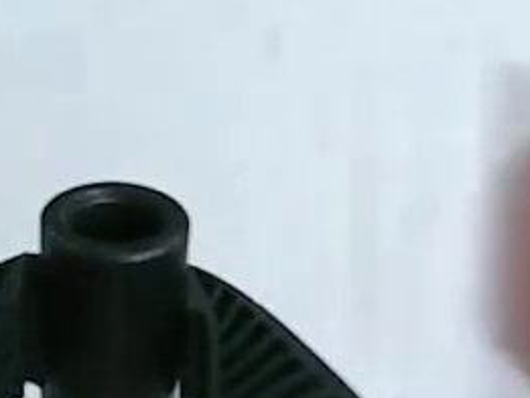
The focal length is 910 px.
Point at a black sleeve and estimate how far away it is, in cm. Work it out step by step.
Location: (114, 384)
Edge pixels: (31, 330), (189, 330)
Span in pixels = 189 - 31 = 158 px
True span ~ 2.3 cm
Distance from the camera = focal length * true span / span in pixels = 910 * 2.3 / 158 = 13.2 cm
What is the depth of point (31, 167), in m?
0.308
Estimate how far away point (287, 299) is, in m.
0.300
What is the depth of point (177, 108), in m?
0.319
